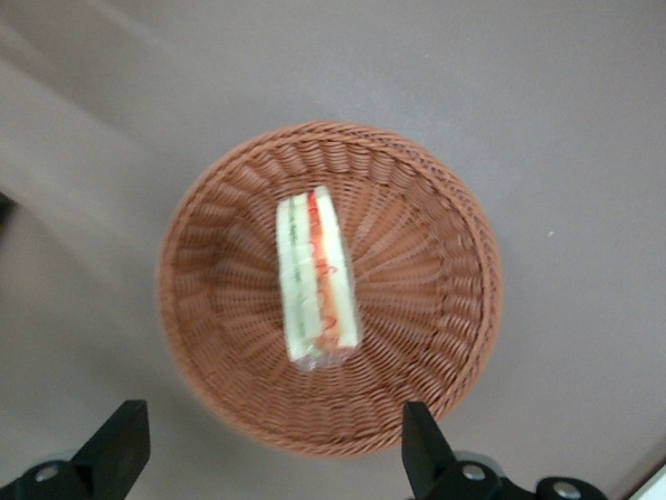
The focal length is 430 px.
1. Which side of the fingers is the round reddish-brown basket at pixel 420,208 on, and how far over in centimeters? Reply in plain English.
That's 11.2 centimetres to the right.
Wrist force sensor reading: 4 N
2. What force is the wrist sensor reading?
4 N
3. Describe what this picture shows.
A wrapped sandwich lies in a round woven basket on a grey surface, with two black gripper fingers at the bottom edge.
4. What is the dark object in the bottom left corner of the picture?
A black gripper finger
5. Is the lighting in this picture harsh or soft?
The lighting is fairly soft, with faint shadows across the grey surface.
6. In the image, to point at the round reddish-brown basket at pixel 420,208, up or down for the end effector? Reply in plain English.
Looks like up.
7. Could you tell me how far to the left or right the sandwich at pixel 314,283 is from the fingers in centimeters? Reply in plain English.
Roughly 1.5 centimetres to the right for the sandwich at pixel 314,283.
